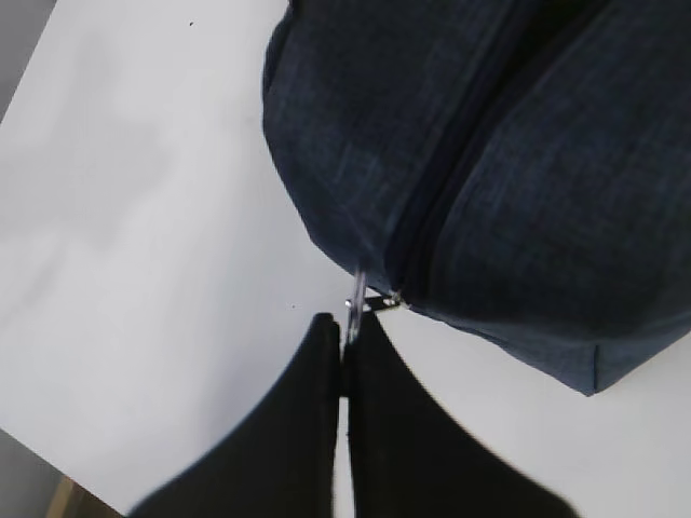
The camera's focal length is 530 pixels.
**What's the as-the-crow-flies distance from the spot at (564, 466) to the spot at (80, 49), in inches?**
Straight line: 23.0 in.

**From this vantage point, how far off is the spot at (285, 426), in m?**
Depth: 0.075 m.

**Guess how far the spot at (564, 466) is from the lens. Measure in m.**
Estimated at 0.252 m.

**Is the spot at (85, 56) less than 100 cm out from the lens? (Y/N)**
Y

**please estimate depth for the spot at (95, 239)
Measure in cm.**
It's 46.0 cm away.

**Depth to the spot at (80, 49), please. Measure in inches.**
Roughly 22.3 in from the viewpoint.

